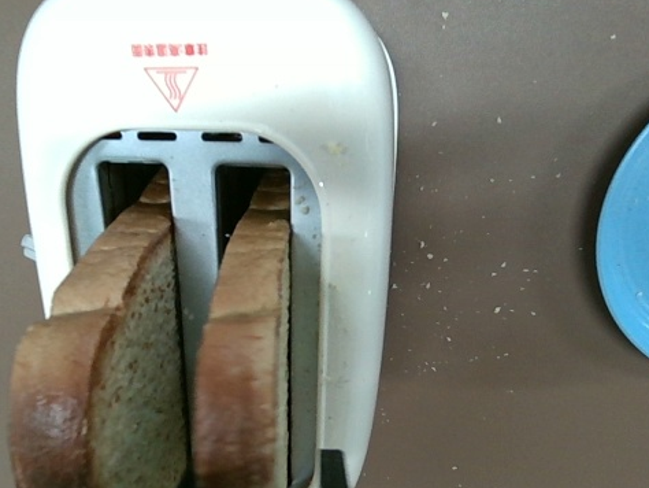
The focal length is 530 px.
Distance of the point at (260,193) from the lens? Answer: Roughly 19.6 cm.
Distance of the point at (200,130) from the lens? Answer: Roughly 17.0 cm.
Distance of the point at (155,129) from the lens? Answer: Roughly 17.0 cm.
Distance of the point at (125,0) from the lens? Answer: Roughly 15.9 cm.
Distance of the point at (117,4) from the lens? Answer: Roughly 15.9 cm.
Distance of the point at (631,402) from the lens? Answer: Roughly 35.2 cm.
